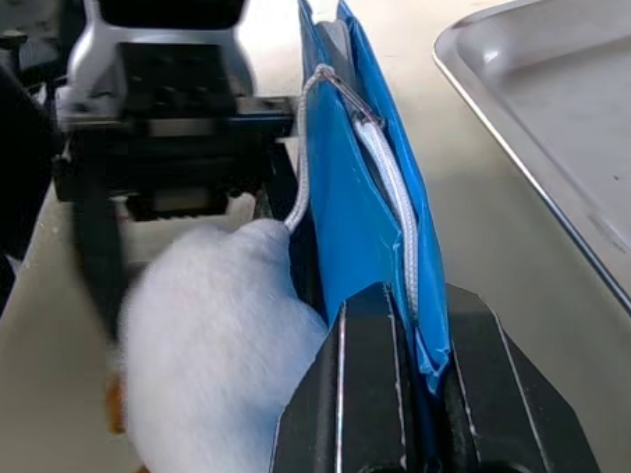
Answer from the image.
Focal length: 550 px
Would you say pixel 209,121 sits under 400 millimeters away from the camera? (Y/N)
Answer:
Y
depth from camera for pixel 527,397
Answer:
6.3 centimeters
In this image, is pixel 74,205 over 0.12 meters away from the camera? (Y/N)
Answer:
Y
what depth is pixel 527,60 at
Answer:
28.2 centimeters
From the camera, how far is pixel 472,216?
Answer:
20.6 centimeters
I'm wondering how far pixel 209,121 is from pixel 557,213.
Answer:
11.5 centimeters
